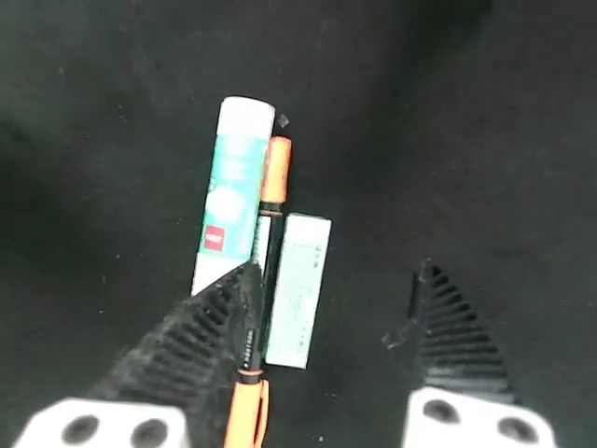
Find the distance between the spot at 366,404 and the camera. Measure in millimeters. Answer: 191 millimetres
Which of these two is further from the camera: the spot at 78,249, the spot at 584,310? Answer: The spot at 584,310
Tell me the distance between the spot at 201,187 and the spot at 306,338. Measure in millimeters. Answer: 78 millimetres
